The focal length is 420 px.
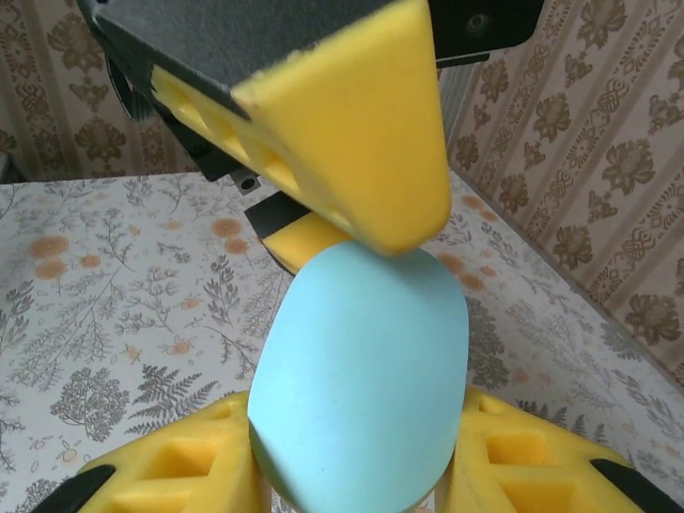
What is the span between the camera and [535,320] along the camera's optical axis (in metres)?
0.52

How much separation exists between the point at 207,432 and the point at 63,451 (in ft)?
1.12

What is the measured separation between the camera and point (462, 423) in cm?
7.5

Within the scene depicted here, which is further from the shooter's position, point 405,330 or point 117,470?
point 405,330

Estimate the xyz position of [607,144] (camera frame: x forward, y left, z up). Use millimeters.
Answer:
(553, -352, 149)

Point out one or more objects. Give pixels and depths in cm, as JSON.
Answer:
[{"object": "wall", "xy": [566, 160], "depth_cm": 61.1}, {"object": "desk", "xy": [118, 298], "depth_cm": 44.2}, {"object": "pale blue case", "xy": [358, 374], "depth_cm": 7.7}]

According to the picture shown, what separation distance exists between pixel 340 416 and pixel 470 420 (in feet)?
0.08

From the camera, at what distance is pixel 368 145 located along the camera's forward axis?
70 mm

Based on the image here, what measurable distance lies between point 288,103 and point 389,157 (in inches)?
0.76

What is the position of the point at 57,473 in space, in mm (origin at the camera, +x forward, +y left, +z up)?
(313, 218, -165)

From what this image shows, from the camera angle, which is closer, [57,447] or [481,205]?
[57,447]

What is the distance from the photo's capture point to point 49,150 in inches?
24.19

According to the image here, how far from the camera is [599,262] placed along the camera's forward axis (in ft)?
1.92

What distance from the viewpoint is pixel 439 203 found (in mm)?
76

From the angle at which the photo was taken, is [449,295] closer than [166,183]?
Yes

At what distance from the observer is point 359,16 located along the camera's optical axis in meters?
0.07

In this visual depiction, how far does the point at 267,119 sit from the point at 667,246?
0.59 m

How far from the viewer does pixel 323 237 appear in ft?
0.47
